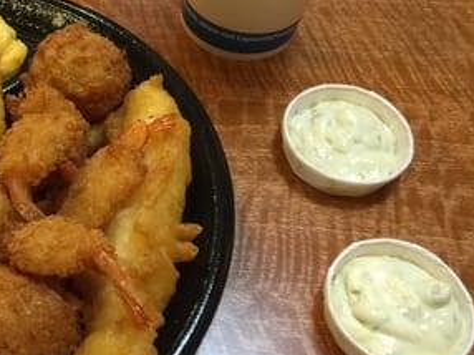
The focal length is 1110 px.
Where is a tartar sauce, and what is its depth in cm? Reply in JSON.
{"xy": [400, 312], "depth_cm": 45.4}
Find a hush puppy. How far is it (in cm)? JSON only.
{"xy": [17, 327], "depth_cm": 41.2}
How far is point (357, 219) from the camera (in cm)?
51.6
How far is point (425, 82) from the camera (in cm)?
57.8
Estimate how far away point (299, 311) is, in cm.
48.2
